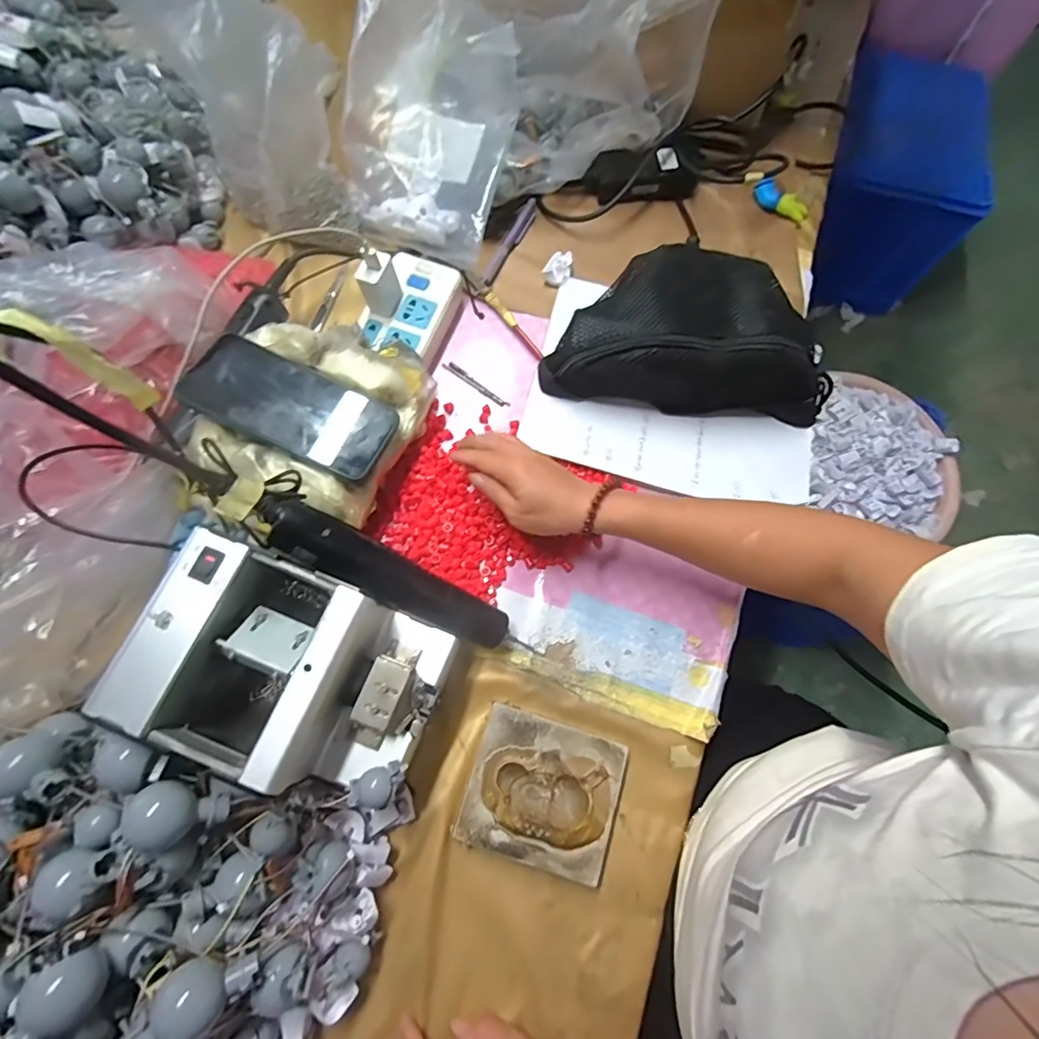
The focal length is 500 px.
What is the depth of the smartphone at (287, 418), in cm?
41.6
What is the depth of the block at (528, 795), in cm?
39.6
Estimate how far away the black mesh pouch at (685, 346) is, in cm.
49.3
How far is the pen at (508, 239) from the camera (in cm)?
56.8
